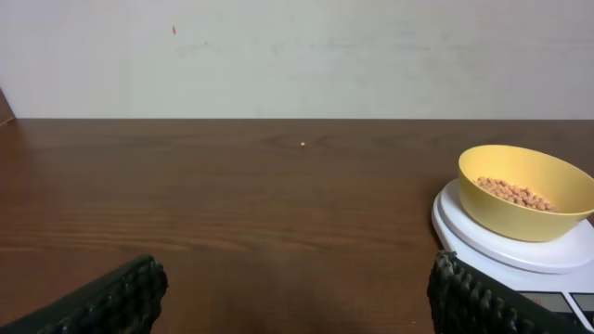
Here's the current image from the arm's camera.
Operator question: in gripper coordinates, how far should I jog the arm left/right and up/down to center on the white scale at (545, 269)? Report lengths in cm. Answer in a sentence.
The gripper should go 21.3 cm to the right and 12.0 cm down.
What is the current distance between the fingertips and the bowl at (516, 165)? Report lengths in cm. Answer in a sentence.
From the fingertips, the distance to the bowl at (516, 165) comes to 34.3 cm.
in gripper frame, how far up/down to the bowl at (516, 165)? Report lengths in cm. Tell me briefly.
It's 7.2 cm down in the gripper's frame.
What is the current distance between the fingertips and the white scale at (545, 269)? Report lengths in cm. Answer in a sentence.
From the fingertips, the distance to the white scale at (545, 269) comes to 27.3 cm.
